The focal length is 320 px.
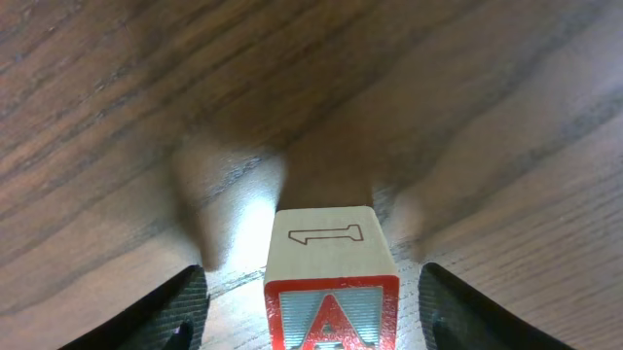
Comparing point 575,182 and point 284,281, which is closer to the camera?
point 284,281

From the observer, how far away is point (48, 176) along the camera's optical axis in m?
0.091

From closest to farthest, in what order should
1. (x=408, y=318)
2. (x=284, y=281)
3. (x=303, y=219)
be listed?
(x=284, y=281) < (x=303, y=219) < (x=408, y=318)

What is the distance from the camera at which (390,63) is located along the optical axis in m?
0.080

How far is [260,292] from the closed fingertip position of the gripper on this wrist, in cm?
2.2

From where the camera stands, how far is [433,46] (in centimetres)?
7.8

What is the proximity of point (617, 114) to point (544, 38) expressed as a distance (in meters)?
0.032

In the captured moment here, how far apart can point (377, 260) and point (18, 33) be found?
10.1 cm

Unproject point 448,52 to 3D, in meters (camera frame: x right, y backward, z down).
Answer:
(0.035, -0.079, -0.030)

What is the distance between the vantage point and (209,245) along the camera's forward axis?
10.0cm

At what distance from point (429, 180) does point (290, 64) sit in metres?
0.051

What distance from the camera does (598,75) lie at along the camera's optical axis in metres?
0.082

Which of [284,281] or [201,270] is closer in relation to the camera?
[284,281]

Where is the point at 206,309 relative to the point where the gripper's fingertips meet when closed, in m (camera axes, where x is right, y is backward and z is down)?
(-0.032, -0.003, 0.008)

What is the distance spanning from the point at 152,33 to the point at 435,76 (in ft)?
0.235

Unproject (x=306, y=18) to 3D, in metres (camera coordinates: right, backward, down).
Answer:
(-0.001, -0.076, -0.037)

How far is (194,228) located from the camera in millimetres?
98

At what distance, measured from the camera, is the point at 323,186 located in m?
0.093

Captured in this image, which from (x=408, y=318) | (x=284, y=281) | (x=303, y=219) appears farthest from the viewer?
(x=408, y=318)

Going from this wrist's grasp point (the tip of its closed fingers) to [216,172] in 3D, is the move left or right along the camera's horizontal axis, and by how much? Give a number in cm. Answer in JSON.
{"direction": "left", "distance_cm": 2.6}

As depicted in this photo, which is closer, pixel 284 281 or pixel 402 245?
pixel 284 281

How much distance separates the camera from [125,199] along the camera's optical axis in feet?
0.308

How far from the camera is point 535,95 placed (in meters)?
0.083

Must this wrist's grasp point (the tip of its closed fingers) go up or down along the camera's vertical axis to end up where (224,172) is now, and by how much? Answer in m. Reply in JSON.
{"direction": "up", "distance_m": 0.035}

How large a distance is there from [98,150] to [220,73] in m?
0.042

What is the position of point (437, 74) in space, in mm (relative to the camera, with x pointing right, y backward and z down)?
(33, -81, -26)

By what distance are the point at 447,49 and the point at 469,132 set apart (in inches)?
0.93
